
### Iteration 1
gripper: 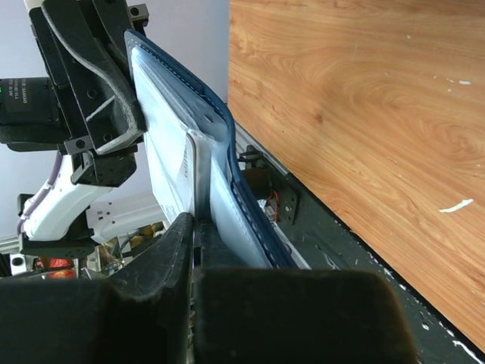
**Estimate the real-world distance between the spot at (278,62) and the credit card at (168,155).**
44.6 cm

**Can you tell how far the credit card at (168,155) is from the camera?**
14.1 cm

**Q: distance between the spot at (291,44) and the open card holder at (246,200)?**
43.9 cm


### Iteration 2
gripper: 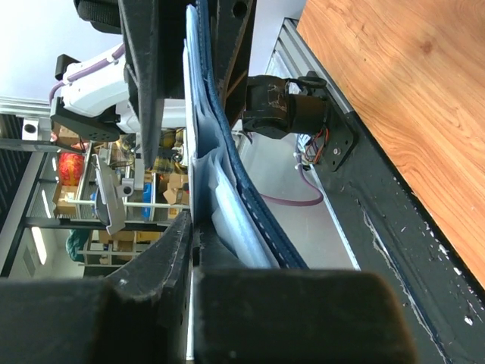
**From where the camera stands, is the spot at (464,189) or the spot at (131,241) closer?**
The spot at (464,189)

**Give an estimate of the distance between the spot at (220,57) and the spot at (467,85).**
28.0 cm

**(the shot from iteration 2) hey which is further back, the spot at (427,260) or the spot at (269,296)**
The spot at (427,260)

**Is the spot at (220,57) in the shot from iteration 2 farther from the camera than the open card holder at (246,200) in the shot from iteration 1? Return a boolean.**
True


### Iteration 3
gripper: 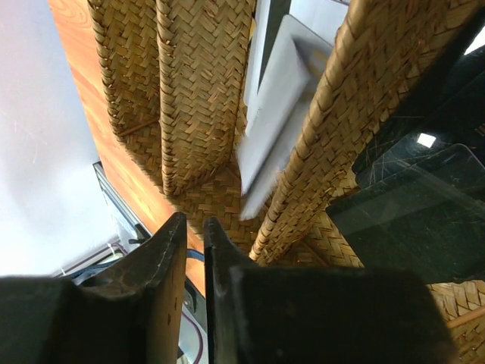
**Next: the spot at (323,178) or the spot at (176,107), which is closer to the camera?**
The spot at (323,178)

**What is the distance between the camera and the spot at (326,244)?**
21.6 cm


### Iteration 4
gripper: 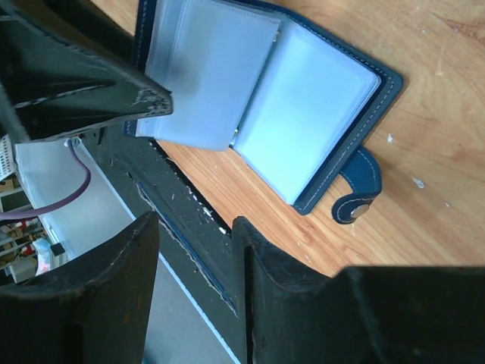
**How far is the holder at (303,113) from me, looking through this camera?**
19.4 cm


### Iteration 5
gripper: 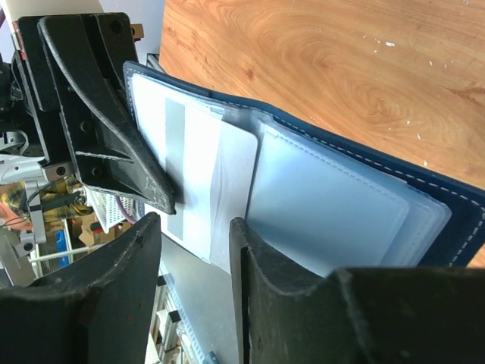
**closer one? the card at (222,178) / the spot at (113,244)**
The spot at (113,244)

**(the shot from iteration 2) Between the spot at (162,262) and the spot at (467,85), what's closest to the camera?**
The spot at (162,262)

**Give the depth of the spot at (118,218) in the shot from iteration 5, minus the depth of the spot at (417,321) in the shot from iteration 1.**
67.8 cm

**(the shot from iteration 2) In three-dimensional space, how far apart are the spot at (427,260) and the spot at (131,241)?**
515.3 cm

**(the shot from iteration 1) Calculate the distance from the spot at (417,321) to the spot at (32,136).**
43.2 cm

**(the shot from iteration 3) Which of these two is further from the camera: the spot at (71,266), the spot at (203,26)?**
The spot at (71,266)

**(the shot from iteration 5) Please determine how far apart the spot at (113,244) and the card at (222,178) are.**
5.4 cm

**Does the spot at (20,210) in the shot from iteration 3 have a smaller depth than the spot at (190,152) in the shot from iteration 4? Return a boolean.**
False

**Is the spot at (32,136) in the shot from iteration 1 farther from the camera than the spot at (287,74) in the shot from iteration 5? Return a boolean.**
False

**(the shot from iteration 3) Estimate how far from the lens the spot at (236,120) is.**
22.8 cm

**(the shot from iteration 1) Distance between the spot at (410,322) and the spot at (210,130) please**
37.5 cm

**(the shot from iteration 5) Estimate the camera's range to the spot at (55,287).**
6.5 cm

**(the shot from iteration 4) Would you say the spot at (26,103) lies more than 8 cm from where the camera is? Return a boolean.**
True

